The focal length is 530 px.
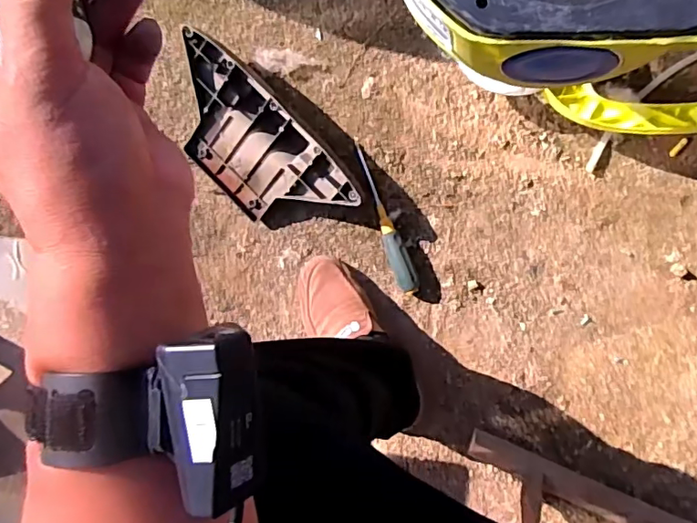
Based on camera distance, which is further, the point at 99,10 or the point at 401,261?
the point at 401,261

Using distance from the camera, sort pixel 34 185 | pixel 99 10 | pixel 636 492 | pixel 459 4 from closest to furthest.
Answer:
pixel 34 185
pixel 99 10
pixel 459 4
pixel 636 492

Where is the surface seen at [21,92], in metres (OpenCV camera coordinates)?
(-0.116, -0.061, 0.195)

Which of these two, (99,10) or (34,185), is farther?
(99,10)

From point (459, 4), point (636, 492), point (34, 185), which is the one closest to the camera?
point (34, 185)

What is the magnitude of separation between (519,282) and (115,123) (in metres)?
0.624

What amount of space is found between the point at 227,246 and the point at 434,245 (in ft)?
0.988

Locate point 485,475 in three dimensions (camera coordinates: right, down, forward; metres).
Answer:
(0.195, 0.296, 0.752)

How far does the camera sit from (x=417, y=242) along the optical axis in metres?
0.753

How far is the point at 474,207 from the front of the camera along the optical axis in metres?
0.738

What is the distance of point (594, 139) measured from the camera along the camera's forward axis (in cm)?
70.2

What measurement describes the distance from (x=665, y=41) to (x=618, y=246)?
461 millimetres

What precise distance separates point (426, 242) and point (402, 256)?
47 millimetres

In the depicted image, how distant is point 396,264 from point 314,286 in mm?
118

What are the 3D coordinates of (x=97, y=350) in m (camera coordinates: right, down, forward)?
(-0.100, 0.035, 0.226)

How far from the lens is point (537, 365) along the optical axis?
737 millimetres

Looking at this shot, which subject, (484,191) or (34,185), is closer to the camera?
(34,185)

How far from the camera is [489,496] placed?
2.463 ft

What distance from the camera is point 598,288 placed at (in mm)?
719

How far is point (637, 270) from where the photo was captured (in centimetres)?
70.6

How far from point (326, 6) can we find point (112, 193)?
0.633 m

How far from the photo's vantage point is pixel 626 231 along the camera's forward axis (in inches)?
27.81

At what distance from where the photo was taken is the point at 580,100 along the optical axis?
65.7 centimetres
